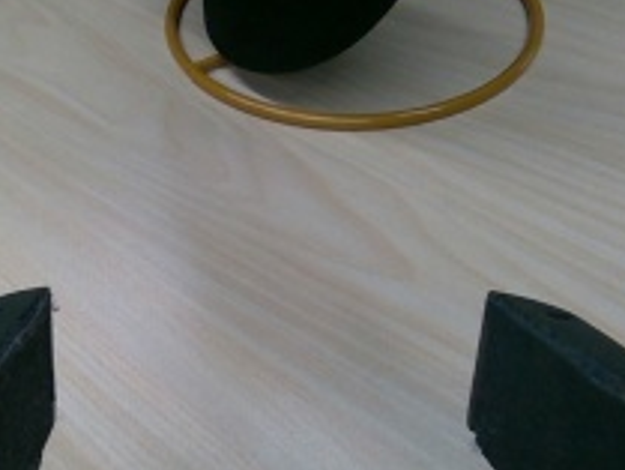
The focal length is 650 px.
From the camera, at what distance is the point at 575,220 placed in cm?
22.4

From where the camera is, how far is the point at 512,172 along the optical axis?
237mm

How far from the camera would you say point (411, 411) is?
17.5 centimetres

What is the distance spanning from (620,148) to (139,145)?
170mm

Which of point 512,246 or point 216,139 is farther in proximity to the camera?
point 216,139

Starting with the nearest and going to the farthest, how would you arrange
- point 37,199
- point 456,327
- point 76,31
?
1. point 456,327
2. point 37,199
3. point 76,31

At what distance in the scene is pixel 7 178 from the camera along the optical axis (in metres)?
0.227

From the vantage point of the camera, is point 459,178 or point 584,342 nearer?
point 584,342

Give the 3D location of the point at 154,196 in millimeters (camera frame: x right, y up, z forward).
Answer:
(-56, 14, 224)

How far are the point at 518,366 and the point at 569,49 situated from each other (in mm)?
226

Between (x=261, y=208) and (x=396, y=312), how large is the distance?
0.191 feet

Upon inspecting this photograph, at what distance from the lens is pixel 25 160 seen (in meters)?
0.233

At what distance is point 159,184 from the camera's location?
0.228 metres

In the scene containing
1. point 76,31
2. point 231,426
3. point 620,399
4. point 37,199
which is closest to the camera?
point 620,399

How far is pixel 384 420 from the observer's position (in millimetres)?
173

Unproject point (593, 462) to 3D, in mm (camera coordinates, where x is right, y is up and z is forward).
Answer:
(31, -26, 78)

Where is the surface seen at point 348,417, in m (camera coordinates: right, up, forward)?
(0.009, -0.048, 0.172)

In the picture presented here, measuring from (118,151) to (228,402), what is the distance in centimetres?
11.3

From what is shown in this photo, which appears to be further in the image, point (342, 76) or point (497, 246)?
point (342, 76)

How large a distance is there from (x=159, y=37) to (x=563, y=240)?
0.184 metres

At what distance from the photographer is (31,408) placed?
0.083 meters

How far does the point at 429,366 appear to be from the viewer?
7.26 inches
